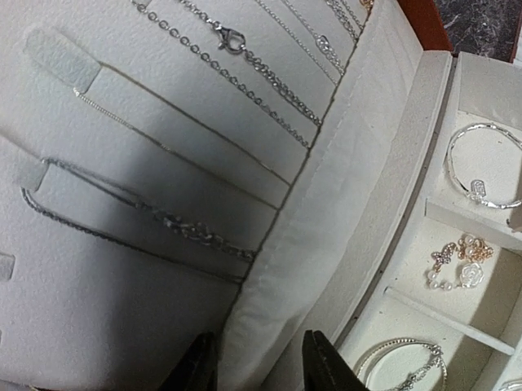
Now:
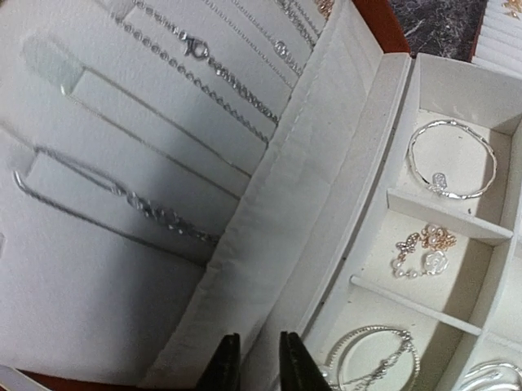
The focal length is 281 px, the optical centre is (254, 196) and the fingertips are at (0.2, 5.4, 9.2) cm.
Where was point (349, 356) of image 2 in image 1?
[377, 368]
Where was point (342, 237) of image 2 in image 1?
[380, 249]
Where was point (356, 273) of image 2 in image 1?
[390, 284]
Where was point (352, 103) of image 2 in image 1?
[394, 104]
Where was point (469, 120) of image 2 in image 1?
[508, 123]
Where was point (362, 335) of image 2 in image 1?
[391, 347]
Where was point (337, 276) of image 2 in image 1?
[372, 290]
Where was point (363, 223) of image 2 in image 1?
[402, 235]
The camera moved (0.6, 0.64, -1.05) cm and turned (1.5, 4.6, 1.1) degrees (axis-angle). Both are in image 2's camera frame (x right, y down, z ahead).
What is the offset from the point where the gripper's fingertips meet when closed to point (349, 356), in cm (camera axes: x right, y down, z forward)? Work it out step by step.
Match in image 1: (377, 368)
Lens distortion: too large to triangulate
Depth: about 15.1 cm
Right of the camera: about 6.1 cm
Down from the camera: about 10.2 cm
Offset = (right, down, depth) - fingertips = (6.1, 10.2, 15.1) - (0.2, 5.4, 9.2) = (5.9, 4.8, 5.9) cm
Between the fingers? no
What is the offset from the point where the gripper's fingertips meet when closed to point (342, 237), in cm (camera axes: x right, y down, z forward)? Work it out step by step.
Match in image 1: (380, 249)
Lens distortion: too large to triangulate
Depth: about 12.8 cm
Right of the camera: about 4.2 cm
Down from the camera: about 1.9 cm
Offset = (right, down, depth) - fingertips = (4.2, 1.9, 12.8) - (0.2, 5.4, 9.2) = (4.0, -3.5, 3.6) cm
Between the fingers? no
